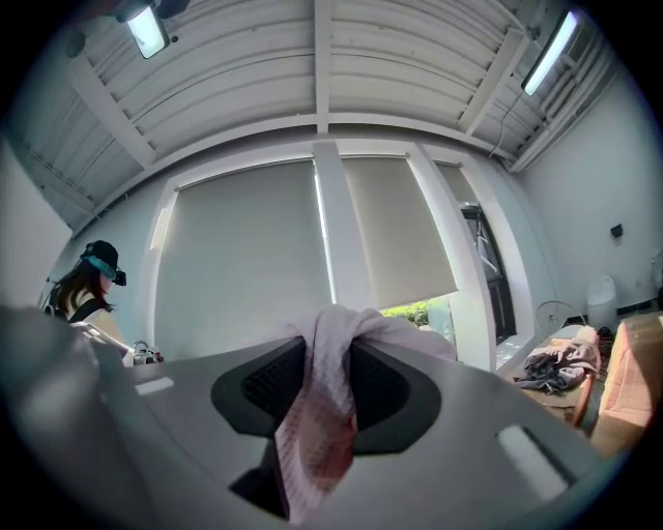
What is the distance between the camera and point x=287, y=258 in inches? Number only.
42.0
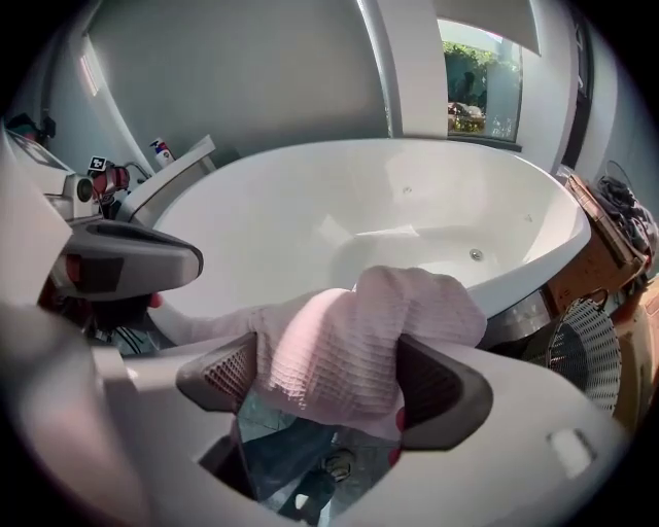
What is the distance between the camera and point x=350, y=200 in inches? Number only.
25.7
